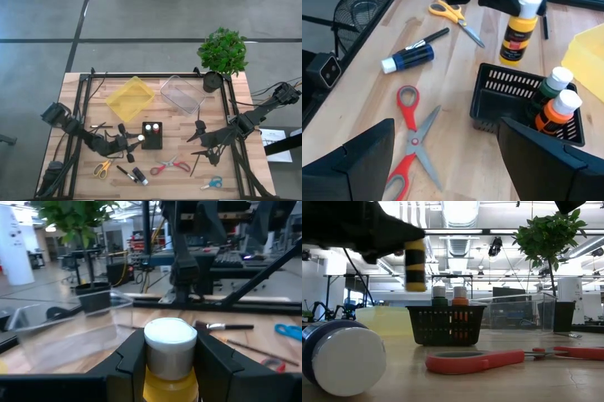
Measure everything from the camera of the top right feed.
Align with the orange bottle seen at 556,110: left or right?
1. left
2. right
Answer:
2
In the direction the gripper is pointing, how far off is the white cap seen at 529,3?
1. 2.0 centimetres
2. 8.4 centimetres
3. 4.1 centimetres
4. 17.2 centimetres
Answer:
4
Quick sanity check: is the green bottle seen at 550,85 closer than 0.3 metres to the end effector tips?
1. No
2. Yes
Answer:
2
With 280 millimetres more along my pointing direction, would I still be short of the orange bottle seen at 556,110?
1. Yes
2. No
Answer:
2
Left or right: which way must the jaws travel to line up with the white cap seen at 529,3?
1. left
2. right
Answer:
2
